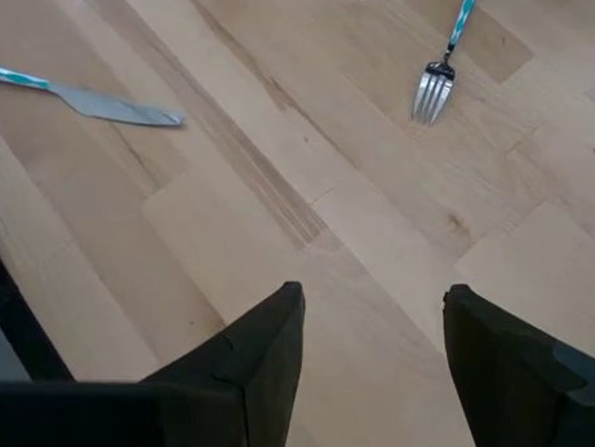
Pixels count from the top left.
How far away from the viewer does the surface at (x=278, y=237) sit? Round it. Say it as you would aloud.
twenty-nine centimetres
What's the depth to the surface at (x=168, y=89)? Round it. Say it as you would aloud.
thirty-four centimetres
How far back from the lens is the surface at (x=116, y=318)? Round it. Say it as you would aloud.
twenty-eight centimetres
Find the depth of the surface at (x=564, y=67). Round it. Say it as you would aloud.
thirty-three centimetres
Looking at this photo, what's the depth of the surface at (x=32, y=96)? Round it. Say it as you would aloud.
thirty-four centimetres
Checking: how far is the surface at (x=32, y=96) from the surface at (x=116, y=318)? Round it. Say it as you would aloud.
nineteen centimetres
